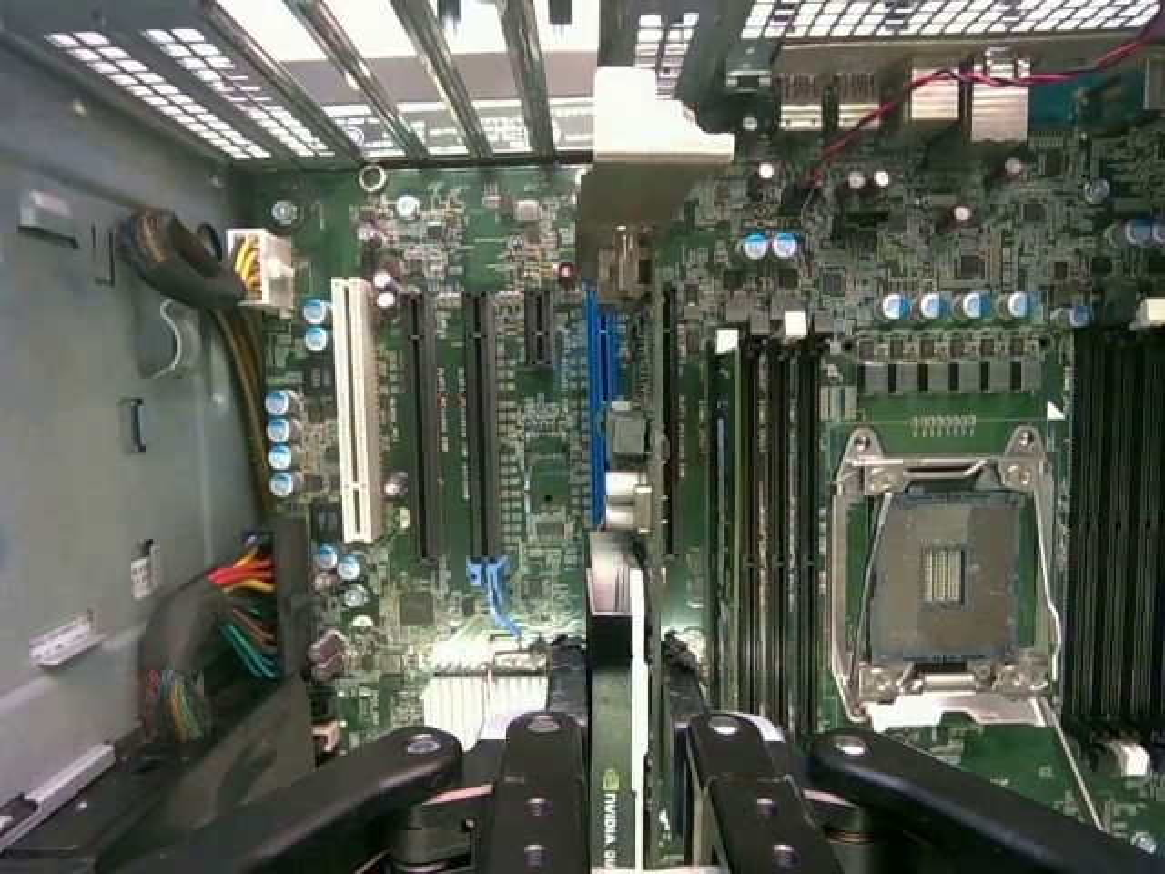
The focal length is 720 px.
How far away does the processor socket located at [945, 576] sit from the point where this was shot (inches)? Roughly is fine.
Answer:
Close to 10 inches.
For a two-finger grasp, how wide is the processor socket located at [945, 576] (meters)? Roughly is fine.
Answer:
Around 0.08 meters, I'd say.
